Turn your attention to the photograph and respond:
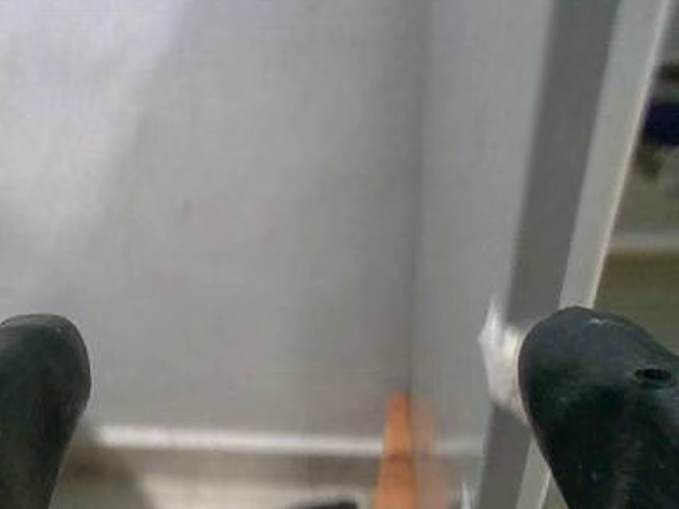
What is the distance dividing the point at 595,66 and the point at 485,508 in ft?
0.673

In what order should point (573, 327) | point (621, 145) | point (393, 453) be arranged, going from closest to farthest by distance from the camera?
point (573, 327), point (621, 145), point (393, 453)

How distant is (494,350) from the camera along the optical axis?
27.3 centimetres

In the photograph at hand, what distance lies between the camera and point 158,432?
3.135 ft

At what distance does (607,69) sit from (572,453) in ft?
0.502

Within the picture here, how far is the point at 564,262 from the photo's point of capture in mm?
253

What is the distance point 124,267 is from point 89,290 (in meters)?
0.062

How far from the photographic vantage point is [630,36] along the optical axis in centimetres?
20.9

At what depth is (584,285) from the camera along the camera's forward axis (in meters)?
0.259

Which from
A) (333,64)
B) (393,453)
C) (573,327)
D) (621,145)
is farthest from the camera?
(393,453)

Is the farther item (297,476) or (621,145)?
(297,476)

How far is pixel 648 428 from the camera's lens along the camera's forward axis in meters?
0.074

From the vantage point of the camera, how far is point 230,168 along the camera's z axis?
0.739 m

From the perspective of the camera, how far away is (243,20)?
2.148ft

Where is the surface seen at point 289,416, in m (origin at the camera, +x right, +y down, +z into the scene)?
(-0.065, 0.210, 0.920)

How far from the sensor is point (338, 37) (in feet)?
2.165

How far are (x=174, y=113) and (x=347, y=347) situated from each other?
0.336 meters

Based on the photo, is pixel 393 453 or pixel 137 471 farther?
pixel 137 471

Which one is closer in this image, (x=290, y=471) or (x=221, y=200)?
(x=221, y=200)

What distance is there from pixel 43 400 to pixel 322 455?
886mm

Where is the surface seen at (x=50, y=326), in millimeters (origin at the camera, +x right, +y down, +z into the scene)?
(-39, 10, 93)

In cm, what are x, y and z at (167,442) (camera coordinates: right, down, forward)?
(-23.5, 25.8, 95.2)

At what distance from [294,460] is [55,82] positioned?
55.1 centimetres
